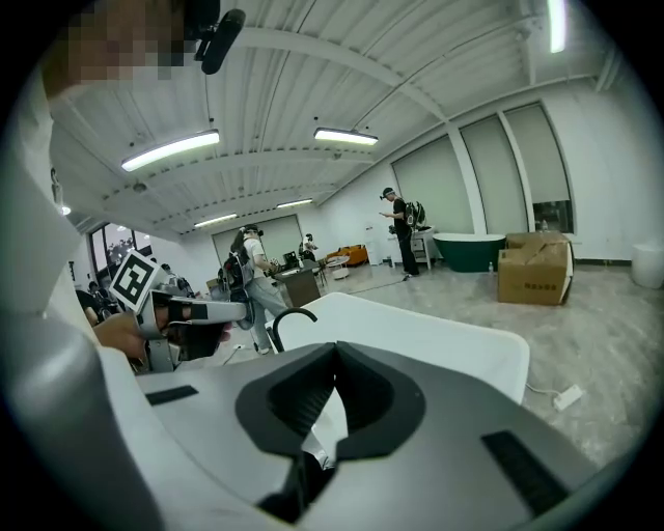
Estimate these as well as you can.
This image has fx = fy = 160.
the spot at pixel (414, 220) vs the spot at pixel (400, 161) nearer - The spot at pixel (414, 220).
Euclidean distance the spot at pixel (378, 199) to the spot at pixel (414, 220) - 194 cm.
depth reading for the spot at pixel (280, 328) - 120 cm.
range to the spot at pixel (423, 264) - 314 cm.
